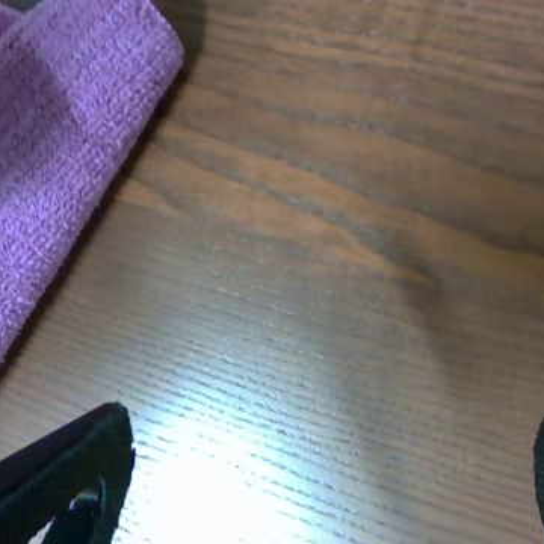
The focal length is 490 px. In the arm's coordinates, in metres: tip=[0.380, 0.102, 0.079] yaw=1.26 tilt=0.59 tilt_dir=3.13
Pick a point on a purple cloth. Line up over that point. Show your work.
Purple cloth: pixel (5, 97)
Where the gripper would land: (377, 395)
Error right in the image ≈ -0.145 m
Error up in the image ≈ 0.114 m
Image right, in the arm's axes = (cos(yaw), sin(yaw)) = (cos(1.26), sin(1.26)) = (0.306, 0.952)
Image up, in the arm's axes = (-sin(yaw), cos(yaw)) = (-0.952, 0.306)
Move = error right × image right + error up × image up = -0.145 × (0.306, 0.952) + 0.114 × (-0.952, 0.306) = (-0.153, -0.103) m
Goal = tip + move = (0.380, 0.102) + (-0.153, -0.103) = (0.227, -0.001) m
Distance to move = √((-0.153)² + (-0.103)²) = 0.184 m
Lined up to begin with (within 0.02 m)? 0.184 ≥ 0.02, so no
